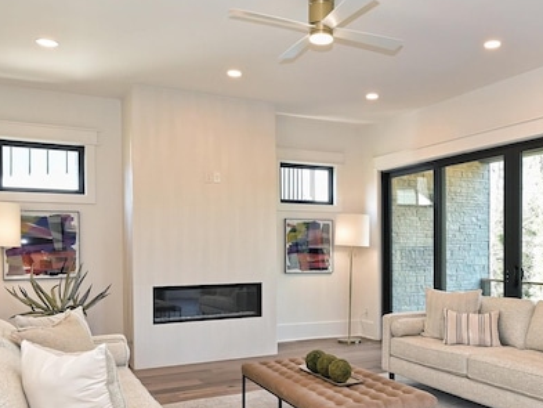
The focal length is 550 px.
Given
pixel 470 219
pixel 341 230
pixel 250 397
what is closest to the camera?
pixel 250 397

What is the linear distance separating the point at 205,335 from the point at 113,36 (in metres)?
3.16

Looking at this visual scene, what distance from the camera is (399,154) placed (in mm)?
6835

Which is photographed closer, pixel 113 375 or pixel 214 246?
pixel 113 375

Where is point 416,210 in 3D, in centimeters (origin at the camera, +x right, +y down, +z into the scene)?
(183, 9, 682)

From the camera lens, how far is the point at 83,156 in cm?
647

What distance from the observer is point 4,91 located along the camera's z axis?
6156 mm

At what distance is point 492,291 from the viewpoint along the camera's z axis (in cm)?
553

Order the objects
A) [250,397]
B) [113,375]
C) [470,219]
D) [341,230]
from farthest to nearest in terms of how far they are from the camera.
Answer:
[341,230], [470,219], [250,397], [113,375]

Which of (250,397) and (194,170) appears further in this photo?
(194,170)

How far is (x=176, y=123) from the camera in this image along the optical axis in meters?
6.13

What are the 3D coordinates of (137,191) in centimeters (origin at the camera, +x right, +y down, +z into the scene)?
(-136, -11, 593)

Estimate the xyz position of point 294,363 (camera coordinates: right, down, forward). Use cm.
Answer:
(17, 113, 386)

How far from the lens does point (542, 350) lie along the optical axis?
3.93 metres

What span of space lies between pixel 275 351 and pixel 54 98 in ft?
12.0

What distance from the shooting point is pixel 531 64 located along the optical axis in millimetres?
4805

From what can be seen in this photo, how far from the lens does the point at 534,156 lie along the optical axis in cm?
515

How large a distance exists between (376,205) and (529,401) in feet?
13.7

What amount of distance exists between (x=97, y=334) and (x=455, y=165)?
445 centimetres

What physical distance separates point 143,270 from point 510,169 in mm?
3892

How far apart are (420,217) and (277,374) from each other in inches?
149

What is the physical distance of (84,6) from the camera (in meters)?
4.01

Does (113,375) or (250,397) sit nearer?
(113,375)
